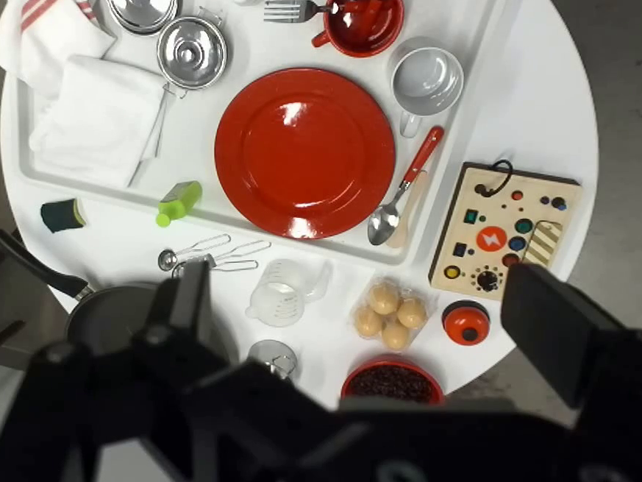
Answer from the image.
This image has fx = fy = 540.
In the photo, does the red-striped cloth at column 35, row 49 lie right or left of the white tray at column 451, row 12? left
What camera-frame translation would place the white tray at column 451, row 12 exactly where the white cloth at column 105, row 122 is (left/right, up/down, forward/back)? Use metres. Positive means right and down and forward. -0.459, +0.111, +0.133
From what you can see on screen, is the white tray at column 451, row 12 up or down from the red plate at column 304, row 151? up
